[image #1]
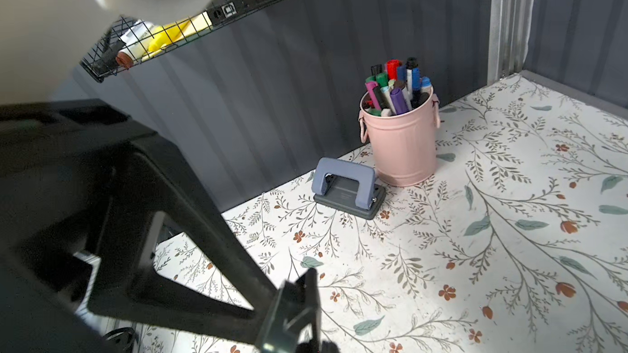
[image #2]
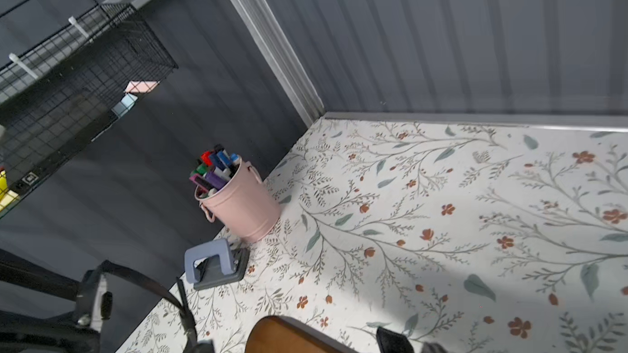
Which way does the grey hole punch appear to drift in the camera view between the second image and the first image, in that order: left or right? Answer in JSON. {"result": "right"}
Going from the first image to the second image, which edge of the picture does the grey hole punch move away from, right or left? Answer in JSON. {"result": "right"}
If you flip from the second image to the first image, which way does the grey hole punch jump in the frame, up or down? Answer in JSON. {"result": "up"}
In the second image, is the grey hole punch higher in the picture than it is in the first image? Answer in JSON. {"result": "no"}
